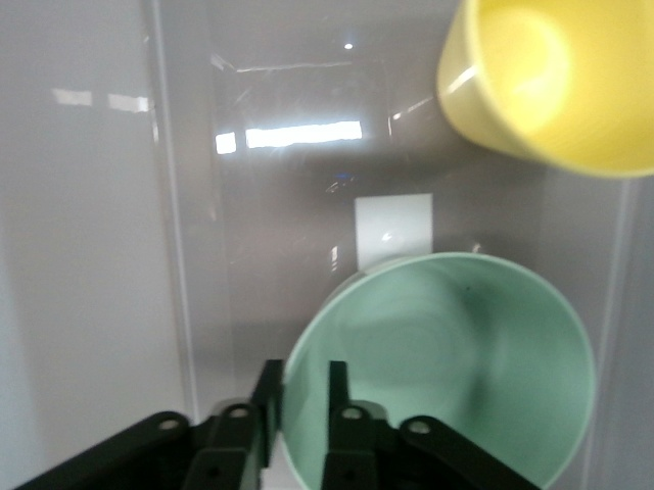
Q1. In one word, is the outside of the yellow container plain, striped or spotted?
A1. Plain

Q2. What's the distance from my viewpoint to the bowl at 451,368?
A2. 19.3 centimetres.

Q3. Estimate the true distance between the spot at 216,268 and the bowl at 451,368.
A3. 12.5 centimetres.

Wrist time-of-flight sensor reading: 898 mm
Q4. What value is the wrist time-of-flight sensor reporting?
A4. The wrist time-of-flight sensor is reporting 898 mm.

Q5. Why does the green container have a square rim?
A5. Its rim is actually round.

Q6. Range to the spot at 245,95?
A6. 17.8 centimetres.

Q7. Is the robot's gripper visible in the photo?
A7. Yes, its black jaws can be seen at the bottom edge.

